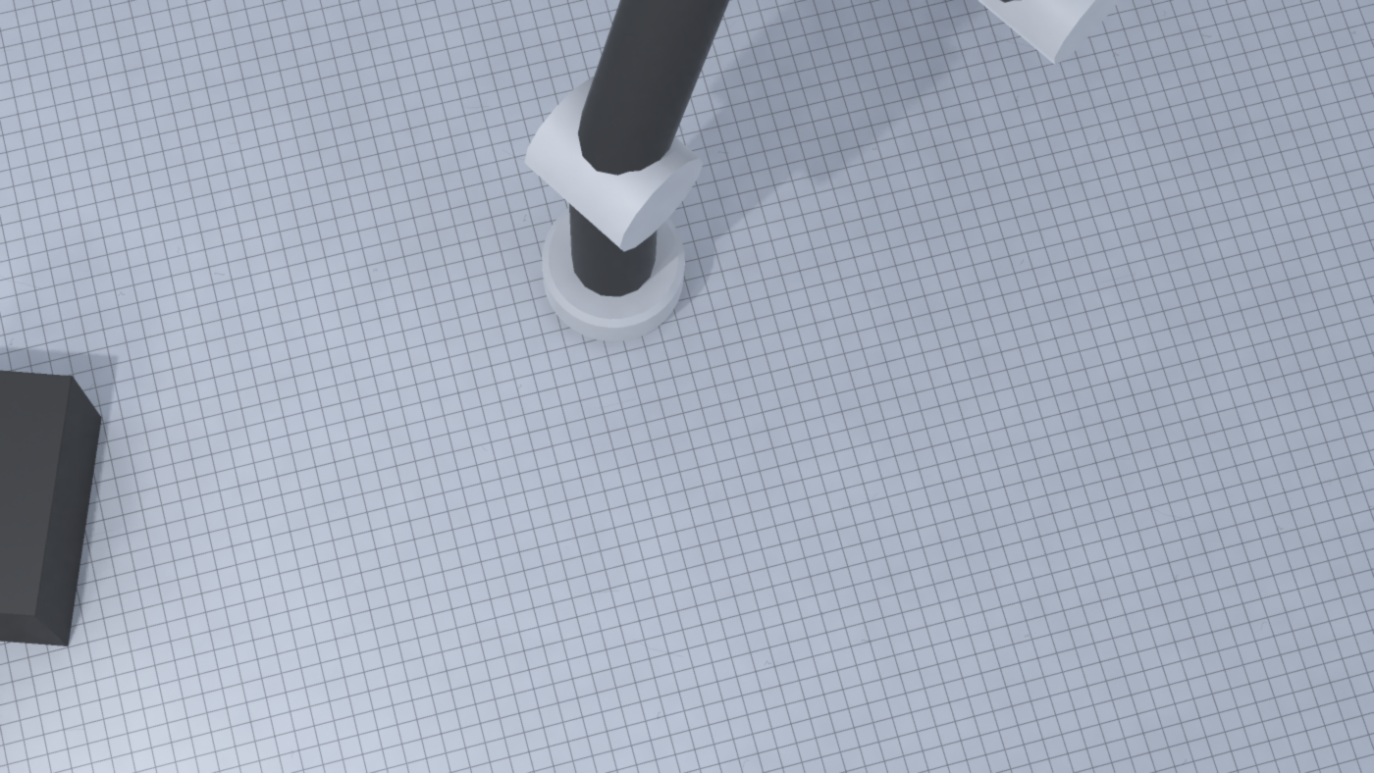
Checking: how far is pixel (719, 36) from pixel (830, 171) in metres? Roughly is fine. 0.1 m.
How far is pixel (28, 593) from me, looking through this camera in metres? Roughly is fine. 1.4 m.
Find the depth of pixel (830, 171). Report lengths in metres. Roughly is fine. 1.5 m.
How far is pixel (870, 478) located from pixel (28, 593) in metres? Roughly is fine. 0.5 m.
